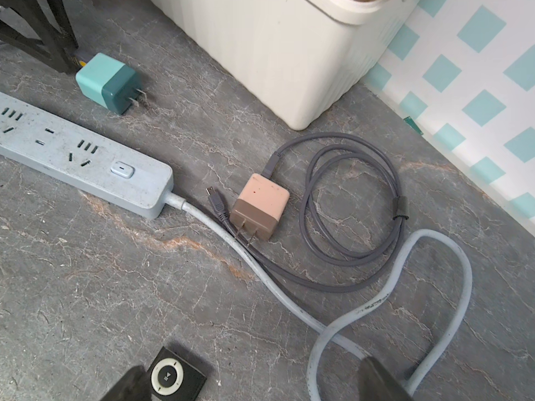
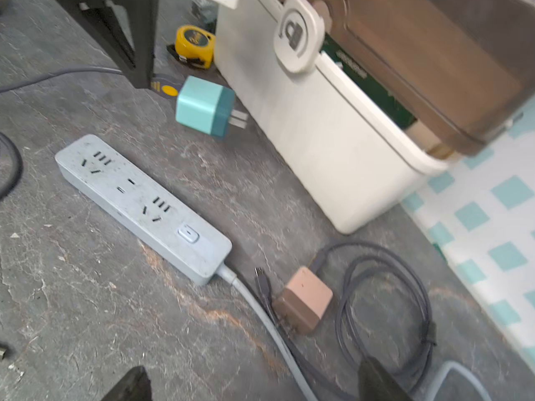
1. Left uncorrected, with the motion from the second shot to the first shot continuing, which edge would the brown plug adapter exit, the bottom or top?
top
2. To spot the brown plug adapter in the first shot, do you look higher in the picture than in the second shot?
yes
